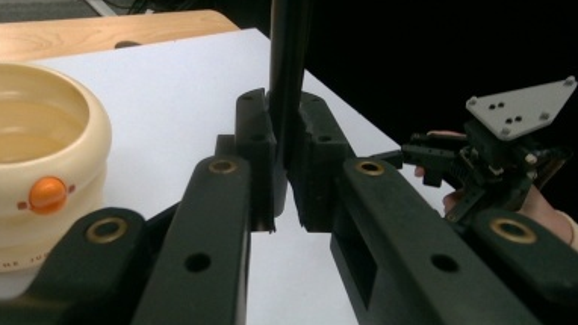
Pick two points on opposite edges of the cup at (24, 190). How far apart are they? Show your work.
Actual size ≈ 12.5 cm
Opposite edges: (24, 64), (24, 268)
Size in pixels = 268 − 64 = 204 px
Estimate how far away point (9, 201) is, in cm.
15.4
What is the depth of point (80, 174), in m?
0.177
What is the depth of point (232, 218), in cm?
6.3
